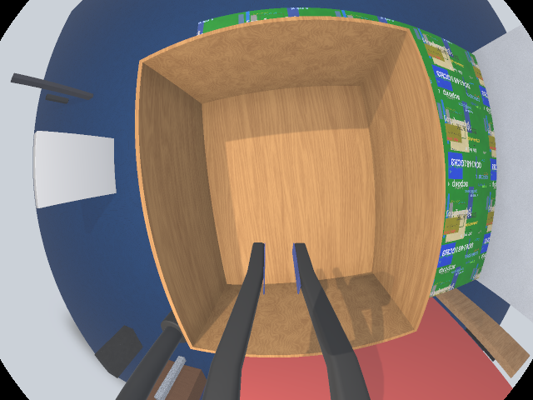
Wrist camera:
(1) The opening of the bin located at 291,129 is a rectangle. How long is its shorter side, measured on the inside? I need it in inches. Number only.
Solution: 12
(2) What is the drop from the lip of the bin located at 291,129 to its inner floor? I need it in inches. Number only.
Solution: 7
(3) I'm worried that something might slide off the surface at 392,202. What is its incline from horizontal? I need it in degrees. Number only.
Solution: 90
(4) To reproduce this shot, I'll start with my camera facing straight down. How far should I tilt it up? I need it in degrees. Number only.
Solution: 10
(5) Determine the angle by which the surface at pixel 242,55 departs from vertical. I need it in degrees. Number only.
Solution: 0
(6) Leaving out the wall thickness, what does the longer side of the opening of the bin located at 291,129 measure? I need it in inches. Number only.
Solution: 14
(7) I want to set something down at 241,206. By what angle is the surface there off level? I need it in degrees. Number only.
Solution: 0
